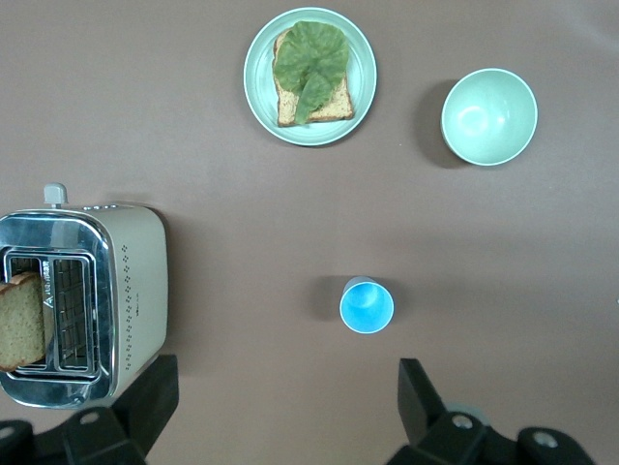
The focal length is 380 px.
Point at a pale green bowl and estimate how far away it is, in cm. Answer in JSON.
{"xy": [488, 118], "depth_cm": 57.2}
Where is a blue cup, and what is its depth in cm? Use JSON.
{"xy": [366, 304], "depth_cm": 61.2}
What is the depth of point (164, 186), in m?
0.610
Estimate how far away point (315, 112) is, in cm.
56.7
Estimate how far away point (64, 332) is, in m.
0.472
